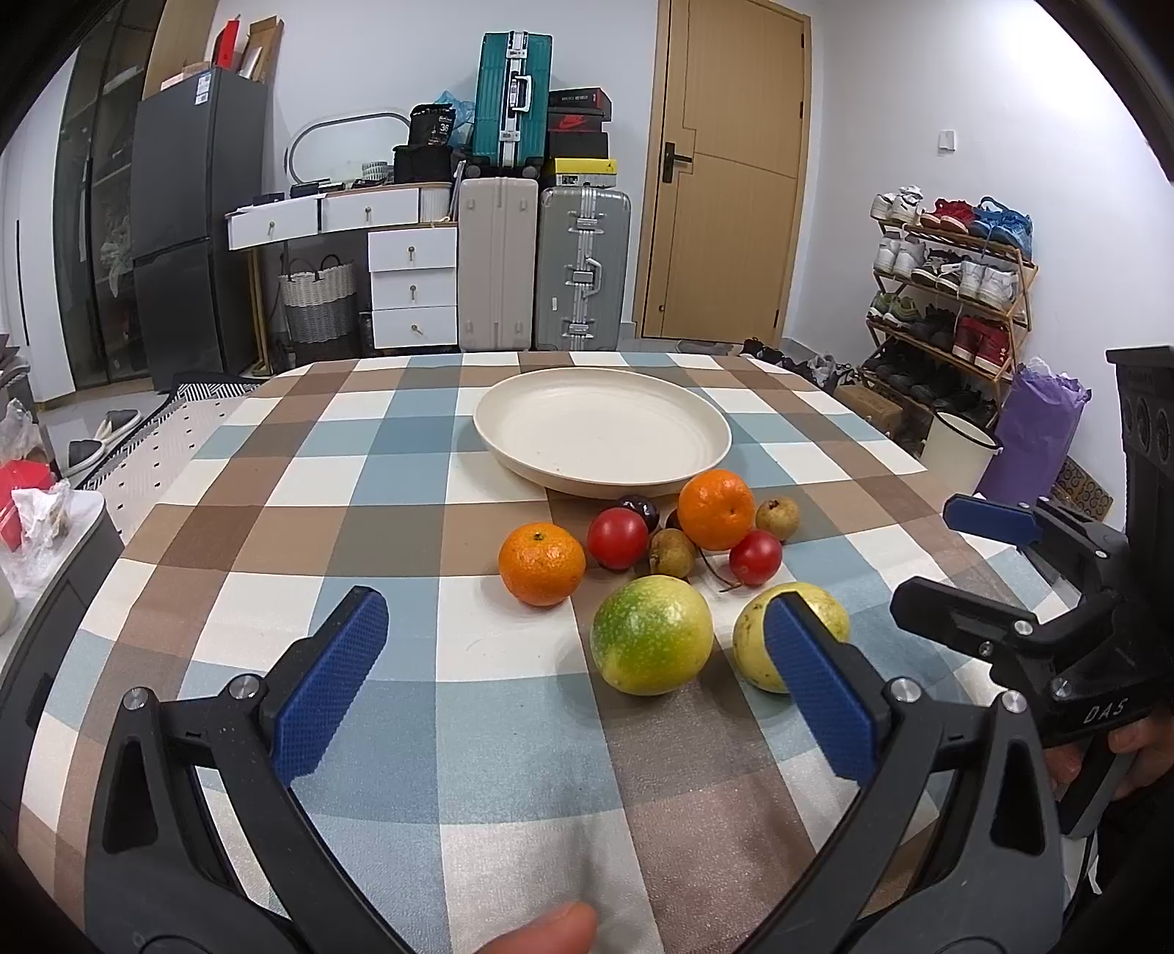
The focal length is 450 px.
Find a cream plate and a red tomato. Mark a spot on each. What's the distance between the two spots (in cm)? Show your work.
Cream plate: at (585, 432), depth: about 37.4 cm
Red tomato: at (617, 538), depth: about 23.4 cm
Gap in the image plane: about 6.5 cm
Depth gap = 37.4 - 23.4 = 14.0 cm
Straight-line distance = sqrt(gap in the image plane^2 + depth gap^2) = sqrt(6.5^2 + 14.0^2) = 15.4 cm
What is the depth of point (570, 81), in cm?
194.0
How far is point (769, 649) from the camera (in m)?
0.099
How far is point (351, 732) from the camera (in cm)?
14.2
